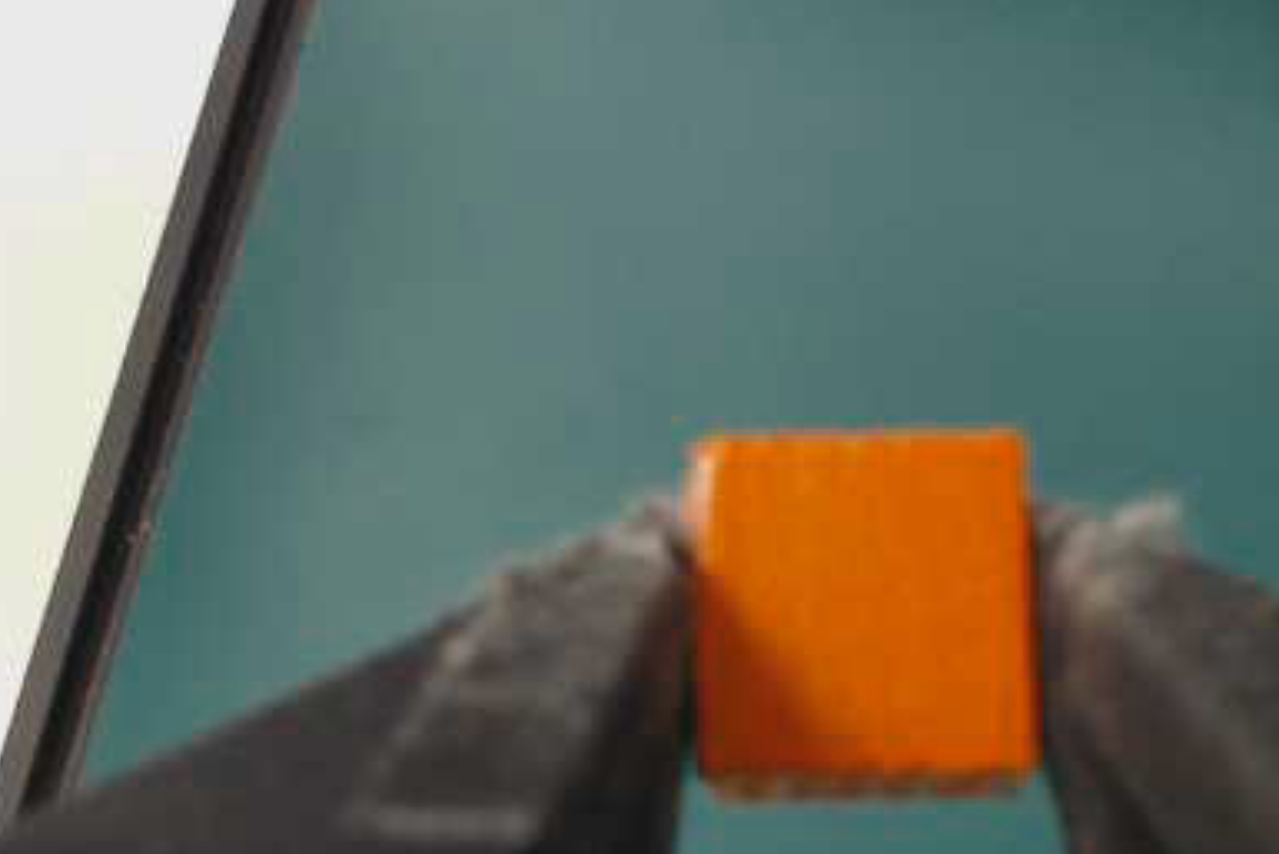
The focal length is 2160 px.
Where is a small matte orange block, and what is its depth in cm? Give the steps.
Position in the image: (862, 556)
Opposite edges: (856, 438), (870, 790)
Span in the image = √((870 - 856)² + (790 - 438)²) = 352 px
Actual span ≈ 2.3 cm
Depth = focal length · actual span / span in the image = 2160 · 2.3 / 352 = 14.1 cm
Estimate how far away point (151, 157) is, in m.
0.37
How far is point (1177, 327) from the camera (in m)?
0.35
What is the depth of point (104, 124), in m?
0.37
